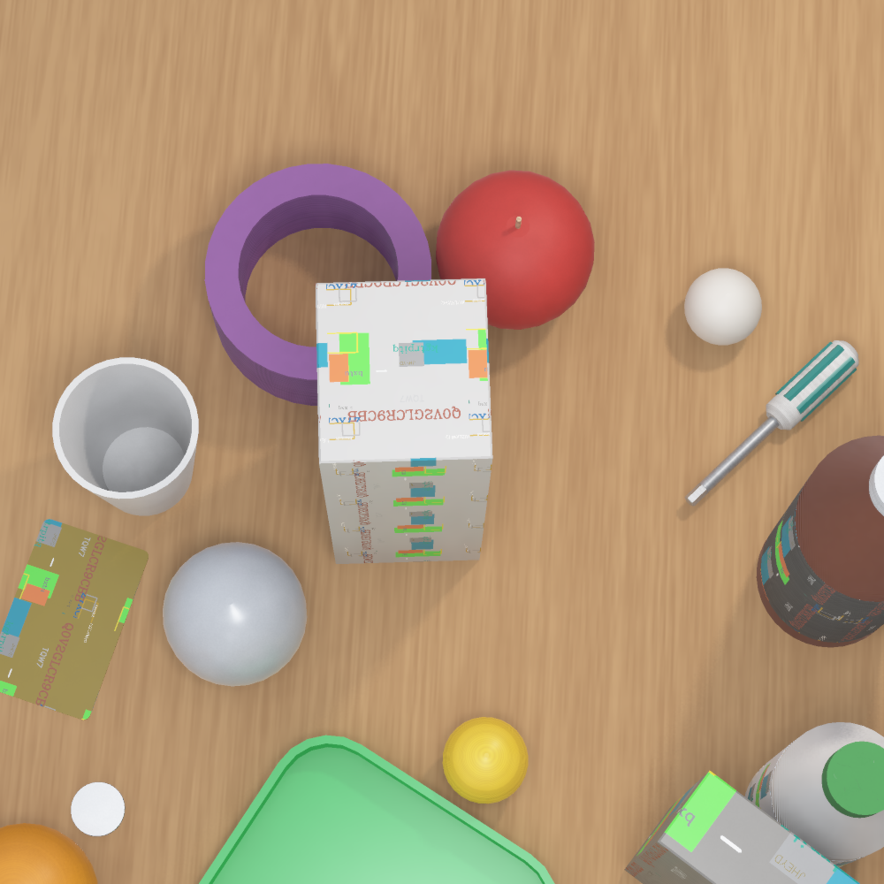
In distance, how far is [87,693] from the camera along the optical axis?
114.5 centimetres

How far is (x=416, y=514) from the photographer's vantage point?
41.69 inches

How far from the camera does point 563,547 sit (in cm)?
116.5

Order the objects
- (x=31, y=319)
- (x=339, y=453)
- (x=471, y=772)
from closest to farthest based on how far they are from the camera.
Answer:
(x=339, y=453) < (x=471, y=772) < (x=31, y=319)

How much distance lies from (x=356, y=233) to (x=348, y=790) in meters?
0.275

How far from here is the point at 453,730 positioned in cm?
114.3

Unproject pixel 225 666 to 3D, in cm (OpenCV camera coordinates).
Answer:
(-9.8, 10.2, 109.7)

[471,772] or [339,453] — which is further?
[471,772]

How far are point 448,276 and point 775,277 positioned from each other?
6.70 inches

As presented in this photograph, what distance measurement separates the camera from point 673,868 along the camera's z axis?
1.009m

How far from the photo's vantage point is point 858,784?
0.985 m

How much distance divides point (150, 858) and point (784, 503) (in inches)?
13.65

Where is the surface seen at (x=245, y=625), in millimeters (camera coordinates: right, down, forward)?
(-89, 83, 1089)

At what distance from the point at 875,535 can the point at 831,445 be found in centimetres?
19.2

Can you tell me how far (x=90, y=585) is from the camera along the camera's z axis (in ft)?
3.796

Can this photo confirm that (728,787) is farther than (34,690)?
No

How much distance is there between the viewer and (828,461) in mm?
1024
